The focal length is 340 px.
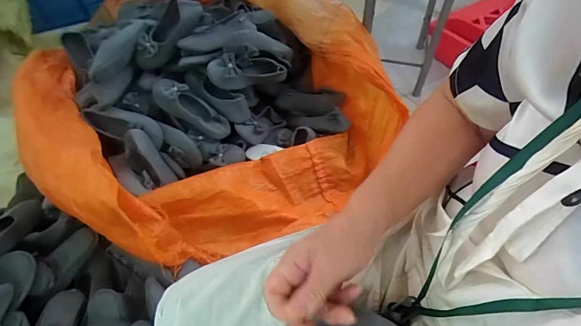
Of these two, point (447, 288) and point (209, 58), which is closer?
point (447, 288)

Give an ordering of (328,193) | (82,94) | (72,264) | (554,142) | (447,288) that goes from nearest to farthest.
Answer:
(554,142) < (447,288) < (72,264) < (328,193) < (82,94)

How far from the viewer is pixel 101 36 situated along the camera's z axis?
1356mm

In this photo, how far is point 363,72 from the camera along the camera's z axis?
97.0cm

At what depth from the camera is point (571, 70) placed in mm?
206

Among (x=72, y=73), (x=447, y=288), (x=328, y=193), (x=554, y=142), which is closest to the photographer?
(x=554, y=142)

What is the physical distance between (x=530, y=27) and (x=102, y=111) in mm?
1018

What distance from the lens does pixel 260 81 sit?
102.3 cm

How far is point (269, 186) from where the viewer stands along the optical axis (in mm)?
903

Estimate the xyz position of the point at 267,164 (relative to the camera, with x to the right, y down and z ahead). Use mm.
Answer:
(-63, 4, 920)

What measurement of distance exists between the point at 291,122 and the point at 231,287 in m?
0.790

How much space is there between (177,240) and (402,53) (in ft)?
3.821

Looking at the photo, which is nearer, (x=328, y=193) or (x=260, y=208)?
(x=260, y=208)

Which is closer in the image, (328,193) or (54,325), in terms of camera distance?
(54,325)

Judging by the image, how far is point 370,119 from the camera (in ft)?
3.794

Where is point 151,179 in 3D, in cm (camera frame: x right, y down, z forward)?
(-35.9, 4.3, 88.0)

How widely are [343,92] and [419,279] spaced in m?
0.884

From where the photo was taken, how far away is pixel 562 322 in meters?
0.194

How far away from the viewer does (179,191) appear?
0.815 metres

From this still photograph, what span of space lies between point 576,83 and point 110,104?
1.039 m

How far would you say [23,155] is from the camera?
75.1 centimetres

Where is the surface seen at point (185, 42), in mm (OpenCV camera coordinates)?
(-311, -359, 1012)

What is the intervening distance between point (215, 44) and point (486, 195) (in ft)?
3.113
